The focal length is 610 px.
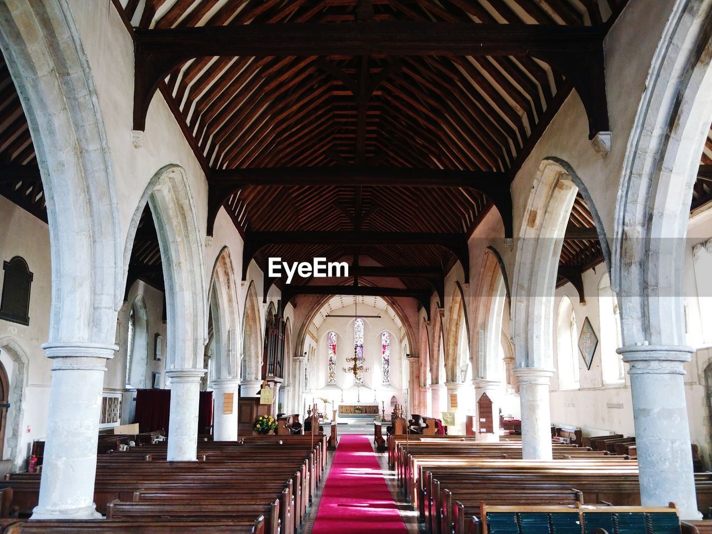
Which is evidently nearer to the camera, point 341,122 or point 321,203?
point 341,122

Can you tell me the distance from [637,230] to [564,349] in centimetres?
1031

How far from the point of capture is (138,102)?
5.48m

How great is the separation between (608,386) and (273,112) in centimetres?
852

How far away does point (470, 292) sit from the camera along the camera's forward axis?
448 inches

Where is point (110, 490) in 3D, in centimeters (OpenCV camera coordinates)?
(-219, 199, 543)

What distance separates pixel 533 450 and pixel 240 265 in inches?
239

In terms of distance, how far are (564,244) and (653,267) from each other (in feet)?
25.3

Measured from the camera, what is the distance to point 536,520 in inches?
137

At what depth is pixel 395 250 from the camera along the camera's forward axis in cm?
1708

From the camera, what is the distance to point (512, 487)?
501 cm

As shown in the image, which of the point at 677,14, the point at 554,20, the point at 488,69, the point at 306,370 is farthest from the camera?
the point at 306,370

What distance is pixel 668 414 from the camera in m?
4.61

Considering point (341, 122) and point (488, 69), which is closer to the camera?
point (488, 69)

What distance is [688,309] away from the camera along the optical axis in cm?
952

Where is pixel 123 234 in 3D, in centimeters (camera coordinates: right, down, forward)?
(-197, -28, 518)

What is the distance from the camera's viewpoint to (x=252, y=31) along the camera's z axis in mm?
5402

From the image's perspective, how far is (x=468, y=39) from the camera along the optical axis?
5.36m

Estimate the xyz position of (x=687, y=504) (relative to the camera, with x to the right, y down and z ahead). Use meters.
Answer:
(2.44, 1.75, 4.49)

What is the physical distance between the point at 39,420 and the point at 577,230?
8.84 m

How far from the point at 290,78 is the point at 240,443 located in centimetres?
567

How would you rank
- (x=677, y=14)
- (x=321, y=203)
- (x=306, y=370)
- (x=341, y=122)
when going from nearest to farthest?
(x=677, y=14)
(x=341, y=122)
(x=321, y=203)
(x=306, y=370)

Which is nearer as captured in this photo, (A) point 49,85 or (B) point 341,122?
(A) point 49,85
